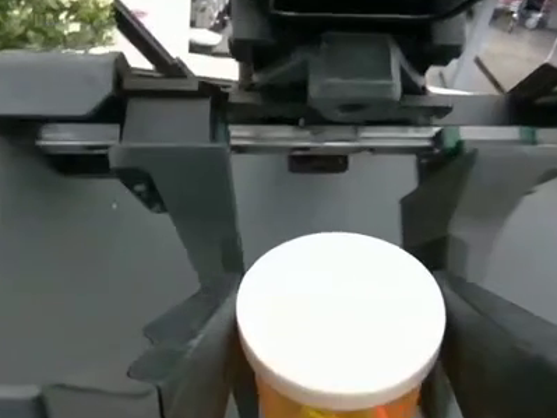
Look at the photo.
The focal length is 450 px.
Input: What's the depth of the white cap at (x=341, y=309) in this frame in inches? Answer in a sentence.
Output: It's roughly 3.7 in from the lens.
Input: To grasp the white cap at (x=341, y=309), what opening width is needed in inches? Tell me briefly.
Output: Just about 1.6 in.
